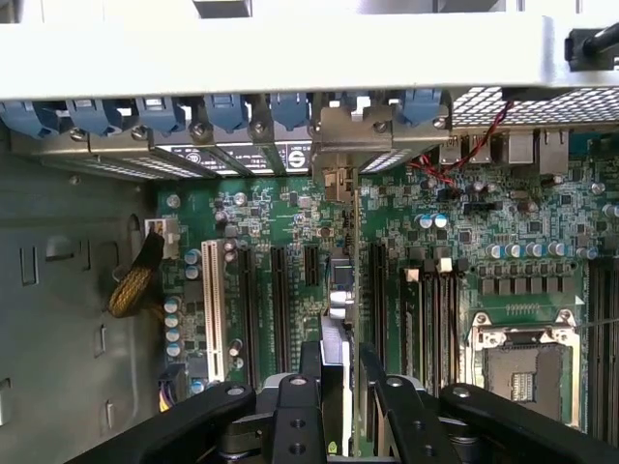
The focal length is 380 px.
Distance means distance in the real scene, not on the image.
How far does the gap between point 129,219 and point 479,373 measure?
0.237 meters

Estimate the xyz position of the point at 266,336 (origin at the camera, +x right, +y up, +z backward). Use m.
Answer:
(-0.027, -0.064, -0.243)

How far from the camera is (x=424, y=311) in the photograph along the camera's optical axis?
0.797ft

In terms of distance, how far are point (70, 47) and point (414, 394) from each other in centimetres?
11.7

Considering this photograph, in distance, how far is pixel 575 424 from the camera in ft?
0.819

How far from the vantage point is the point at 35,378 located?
138 mm

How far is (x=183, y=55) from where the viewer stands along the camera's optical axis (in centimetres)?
8.5

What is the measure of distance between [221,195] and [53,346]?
0.123 metres

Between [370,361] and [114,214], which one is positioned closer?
[370,361]

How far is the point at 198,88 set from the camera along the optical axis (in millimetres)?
86

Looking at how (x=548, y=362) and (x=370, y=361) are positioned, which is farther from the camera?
(x=548, y=362)

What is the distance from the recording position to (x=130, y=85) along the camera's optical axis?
0.085 metres

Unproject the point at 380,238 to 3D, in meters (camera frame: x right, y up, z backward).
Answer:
(0.045, -0.001, -0.242)

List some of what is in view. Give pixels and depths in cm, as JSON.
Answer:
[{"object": "green board", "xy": [272, 214], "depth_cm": 24.0}, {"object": "gpu", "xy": [338, 291], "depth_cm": 14.8}]

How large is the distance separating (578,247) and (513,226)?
4.6cm

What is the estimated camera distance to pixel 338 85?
8.7cm

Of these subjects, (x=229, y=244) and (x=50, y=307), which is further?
(x=229, y=244)

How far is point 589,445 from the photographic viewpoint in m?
0.077
